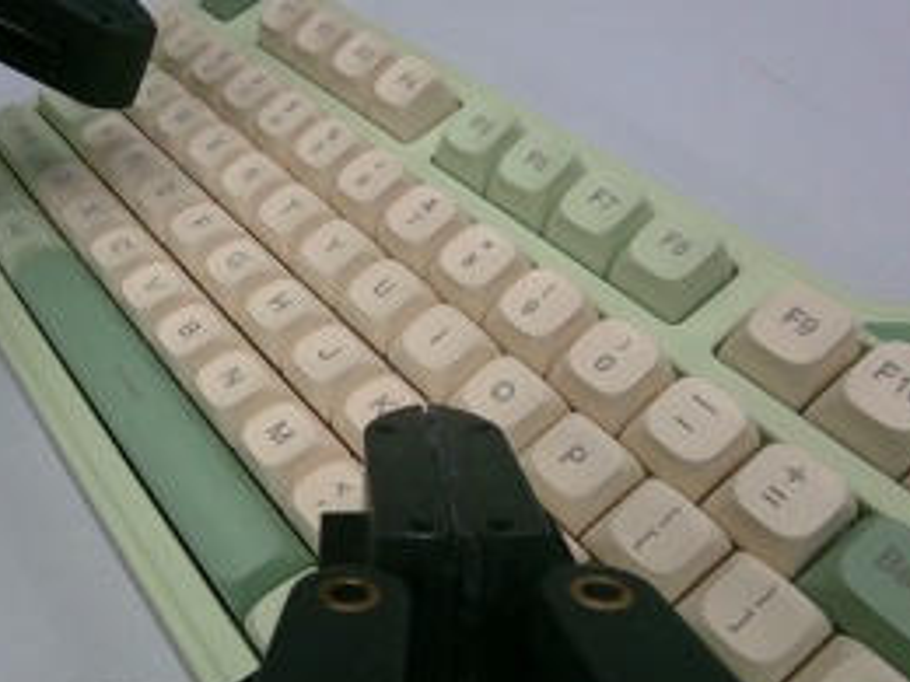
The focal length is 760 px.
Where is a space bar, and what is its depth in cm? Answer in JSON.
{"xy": [250, 550], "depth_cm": 13.8}
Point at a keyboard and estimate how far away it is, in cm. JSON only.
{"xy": [285, 253], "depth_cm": 18.8}
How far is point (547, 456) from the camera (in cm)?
13.9
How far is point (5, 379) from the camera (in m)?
0.212
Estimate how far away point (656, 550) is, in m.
0.126
